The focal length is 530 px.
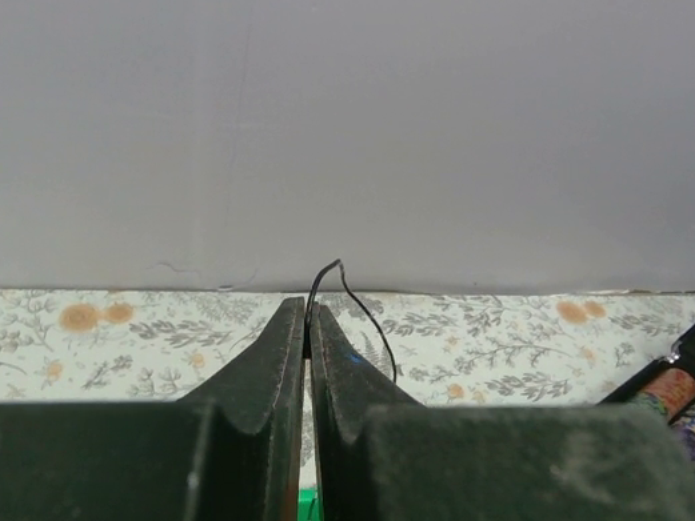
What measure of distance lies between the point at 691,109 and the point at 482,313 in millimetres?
313

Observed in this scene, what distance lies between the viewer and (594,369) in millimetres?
652

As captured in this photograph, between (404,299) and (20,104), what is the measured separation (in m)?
0.463

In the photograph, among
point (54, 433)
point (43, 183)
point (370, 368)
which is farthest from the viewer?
point (43, 183)

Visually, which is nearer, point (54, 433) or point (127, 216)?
point (54, 433)

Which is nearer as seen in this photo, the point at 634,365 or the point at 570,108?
the point at 570,108

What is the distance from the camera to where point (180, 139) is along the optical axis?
45.3 centimetres

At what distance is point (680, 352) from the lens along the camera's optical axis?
636 millimetres

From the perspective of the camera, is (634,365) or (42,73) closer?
(42,73)

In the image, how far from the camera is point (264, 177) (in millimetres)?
502

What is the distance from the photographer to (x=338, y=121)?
0.473 metres

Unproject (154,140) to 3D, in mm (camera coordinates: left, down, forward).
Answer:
(170, -106, 448)

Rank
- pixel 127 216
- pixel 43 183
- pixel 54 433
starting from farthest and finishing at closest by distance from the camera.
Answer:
pixel 127 216, pixel 43 183, pixel 54 433

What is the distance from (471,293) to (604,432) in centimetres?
68.3

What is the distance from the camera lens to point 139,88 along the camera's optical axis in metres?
0.411

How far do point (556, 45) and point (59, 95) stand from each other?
1.385 feet

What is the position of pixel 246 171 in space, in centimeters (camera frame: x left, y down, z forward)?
(9.7, -8.5, 49.2)

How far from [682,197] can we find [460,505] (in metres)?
0.740

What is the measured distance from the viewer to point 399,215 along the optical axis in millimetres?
577

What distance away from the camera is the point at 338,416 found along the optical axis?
70 millimetres

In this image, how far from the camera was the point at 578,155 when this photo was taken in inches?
22.21

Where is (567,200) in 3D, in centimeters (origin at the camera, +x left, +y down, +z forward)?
(-25.1, -6.9, 61.3)

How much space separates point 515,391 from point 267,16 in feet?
1.529
